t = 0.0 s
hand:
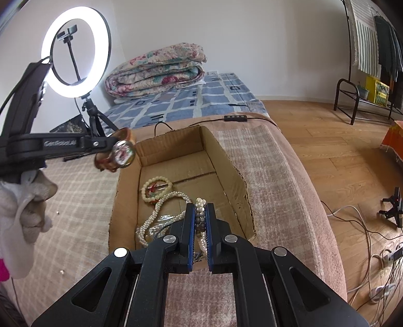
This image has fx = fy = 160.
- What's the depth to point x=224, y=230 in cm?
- 8.5 cm
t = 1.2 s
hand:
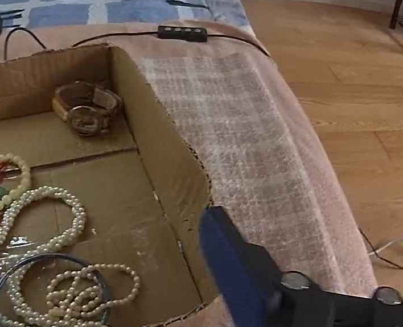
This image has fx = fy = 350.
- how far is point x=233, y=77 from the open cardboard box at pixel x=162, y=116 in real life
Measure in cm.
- 17.1 cm
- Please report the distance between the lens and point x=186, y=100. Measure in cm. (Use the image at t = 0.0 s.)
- 75.2 cm
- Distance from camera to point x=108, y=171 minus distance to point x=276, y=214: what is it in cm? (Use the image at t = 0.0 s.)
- 16.1 cm
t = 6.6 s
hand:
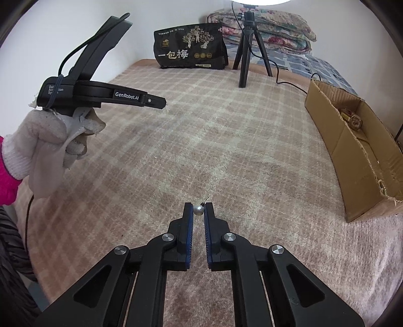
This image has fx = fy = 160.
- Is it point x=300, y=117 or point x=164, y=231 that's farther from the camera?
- point x=300, y=117
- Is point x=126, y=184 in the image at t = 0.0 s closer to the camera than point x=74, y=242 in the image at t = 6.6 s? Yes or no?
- no
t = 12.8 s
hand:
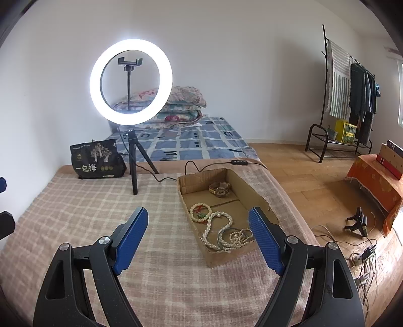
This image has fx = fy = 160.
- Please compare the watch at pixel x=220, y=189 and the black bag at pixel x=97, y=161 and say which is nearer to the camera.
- the watch
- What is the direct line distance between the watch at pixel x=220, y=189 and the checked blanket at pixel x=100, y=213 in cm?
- 35.7 cm
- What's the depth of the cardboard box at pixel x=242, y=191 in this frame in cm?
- 41.7 cm
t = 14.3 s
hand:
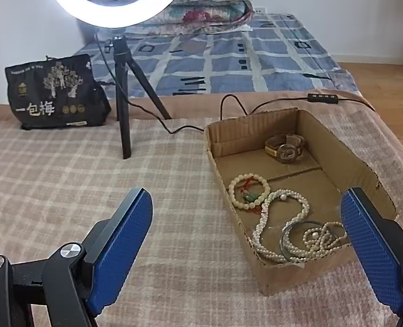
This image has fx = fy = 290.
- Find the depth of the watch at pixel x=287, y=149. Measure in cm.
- 41.8 cm
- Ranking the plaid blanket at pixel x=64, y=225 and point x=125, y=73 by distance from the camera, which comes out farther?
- point x=125, y=73
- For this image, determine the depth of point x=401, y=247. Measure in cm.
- 7.1 cm
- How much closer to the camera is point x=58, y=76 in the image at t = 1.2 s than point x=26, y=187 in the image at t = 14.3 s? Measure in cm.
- 13.2 cm
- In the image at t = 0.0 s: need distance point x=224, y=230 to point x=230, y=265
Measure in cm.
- 2.5 cm
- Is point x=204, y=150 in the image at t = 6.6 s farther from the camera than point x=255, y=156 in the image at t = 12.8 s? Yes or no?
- no
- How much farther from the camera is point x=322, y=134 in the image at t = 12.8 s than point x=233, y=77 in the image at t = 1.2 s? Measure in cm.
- 111.8 cm
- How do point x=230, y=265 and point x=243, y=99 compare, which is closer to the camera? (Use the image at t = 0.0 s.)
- point x=230, y=265
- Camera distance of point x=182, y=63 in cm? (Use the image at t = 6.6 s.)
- 40.0 cm
